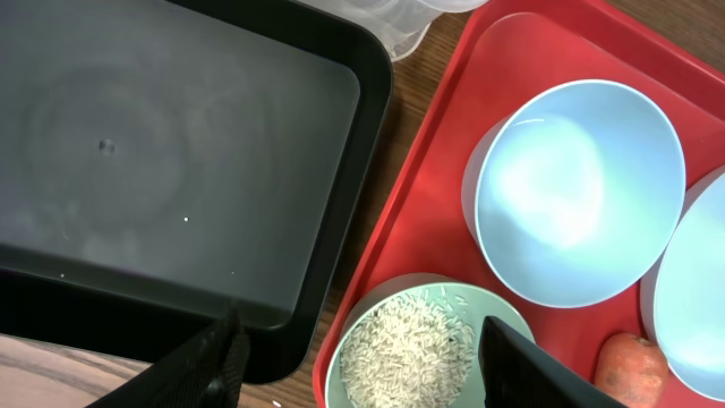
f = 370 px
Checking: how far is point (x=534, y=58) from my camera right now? 0.222 meters
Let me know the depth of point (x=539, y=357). 0.070 meters
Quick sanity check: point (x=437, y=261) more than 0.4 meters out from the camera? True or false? False
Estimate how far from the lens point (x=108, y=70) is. 0.195 meters
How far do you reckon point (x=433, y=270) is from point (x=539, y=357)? 0.169 meters
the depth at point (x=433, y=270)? 0.238 meters
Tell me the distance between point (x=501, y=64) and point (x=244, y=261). 0.195 meters
